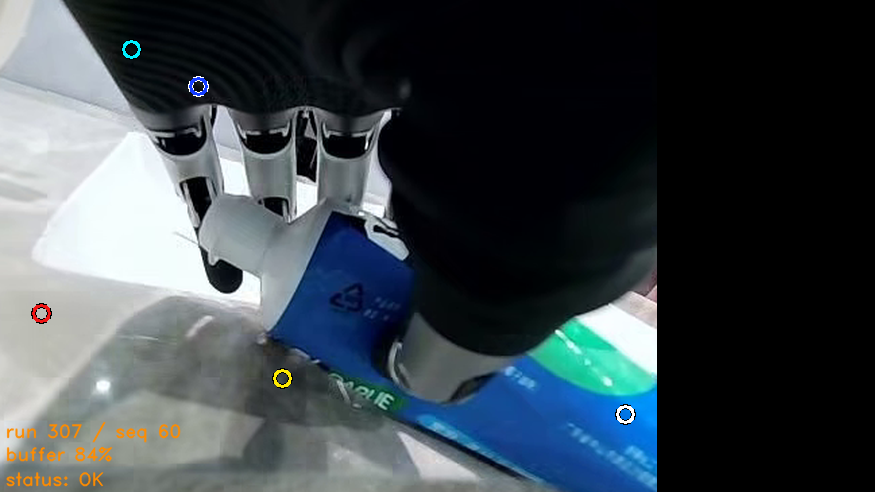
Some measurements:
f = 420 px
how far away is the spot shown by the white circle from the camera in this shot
12.9 cm

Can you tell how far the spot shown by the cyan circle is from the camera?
8.0 cm

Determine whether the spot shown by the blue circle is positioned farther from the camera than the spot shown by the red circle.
No

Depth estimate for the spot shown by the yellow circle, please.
15.4 cm

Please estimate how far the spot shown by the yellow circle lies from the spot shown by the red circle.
8.3 cm

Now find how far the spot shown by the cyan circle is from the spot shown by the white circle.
16.2 cm

